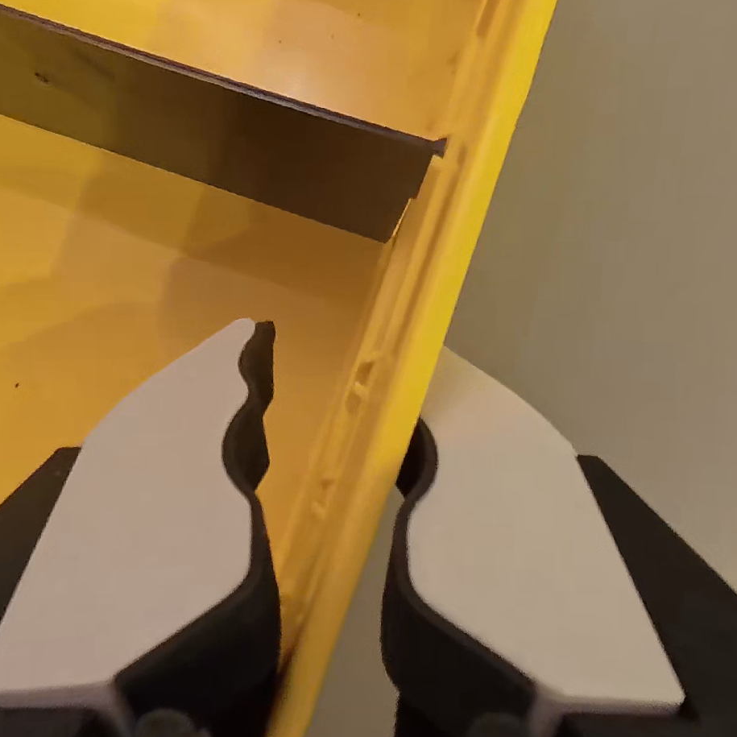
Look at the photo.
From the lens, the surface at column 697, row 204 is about 20.8 centimetres away.
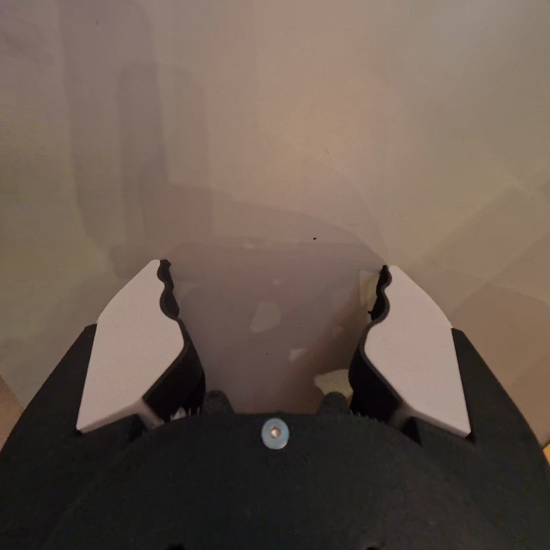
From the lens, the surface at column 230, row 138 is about 14.0 centimetres away.
